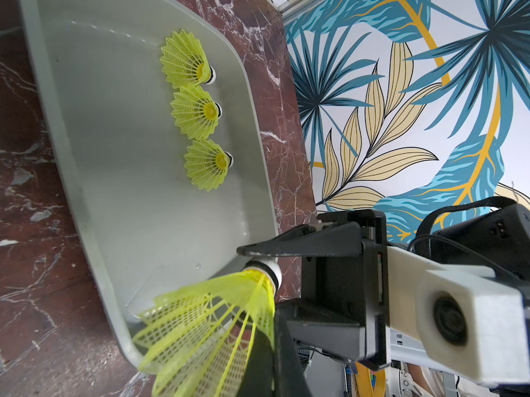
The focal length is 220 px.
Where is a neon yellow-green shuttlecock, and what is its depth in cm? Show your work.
Position in the image: (187, 69)
Endpoints: (162, 71), (203, 51)
Span in pixels = sqrt((203 - 162)^2 + (71 - 51)^2) = 46 px
Real span ≈ 6.0 cm
Depth = focal length * real span / span in pixels = 220 * 6.0 / 46 = 28.7 cm
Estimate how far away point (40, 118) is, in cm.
19.2
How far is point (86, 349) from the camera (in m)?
0.202
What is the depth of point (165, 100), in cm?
29.2
